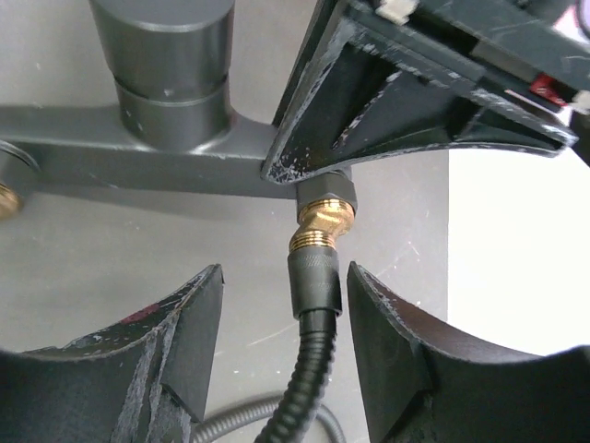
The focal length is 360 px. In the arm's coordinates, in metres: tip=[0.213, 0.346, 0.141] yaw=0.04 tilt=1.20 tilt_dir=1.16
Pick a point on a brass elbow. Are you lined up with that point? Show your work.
Brass elbow: pixel (326, 219)
Where the gripper would land if lowered straight down: (285, 273)
Error right in the picture ≈ 0.014 m
Error up in the picture ≈ 0.023 m
Picture right, in the arm's axes = (cos(yaw), sin(yaw)) = (cos(0.04), sin(0.04)) = (0.999, 0.040)
Picture up, in the arm's axes = (-sin(yaw), cos(yaw)) = (-0.040, 0.999)
Move = error right · picture right + error up · picture up = 0.014 · (0.999, 0.040) + 0.023 · (-0.040, 0.999) = (0.013, 0.024) m
New position = tip + move = (0.213, 0.346) + (0.013, 0.024) = (0.226, 0.370) m
Length of the move = √(0.013² + 0.024²) = 0.027 m
Lined up (within 0.02 m)? 0.027 ≥ 0.02, so no
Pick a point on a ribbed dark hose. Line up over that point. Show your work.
Ribbed dark hose: pixel (254, 411)
Where the gripper would land if lowered straight down: (285, 273)
Error right in the picture ≈ 0.103 m (as if seen from straight overhead; perspective puts the point's pixel left of the landing spot)
Error up in the picture ≈ -0.113 m
Picture right, in the arm's axes = (cos(yaw), sin(yaw)) = (cos(0.04), sin(0.04)) = (0.999, 0.040)
Picture up, in the arm's axes = (-sin(yaw), cos(yaw)) = (-0.040, 0.999)
Move = error right · picture right + error up · picture up = 0.103 · (0.999, 0.040) + (-0.113) · (-0.040, 0.999) = (0.107, -0.109) m
New position = tip + move = (0.213, 0.346) + (0.107, -0.109) = (0.320, 0.237) m
Length of the move = √(0.107² + (-0.109)²) = 0.153 m
Lined up before the move (within 0.02 m)? 0.153 ≥ 0.02, so no
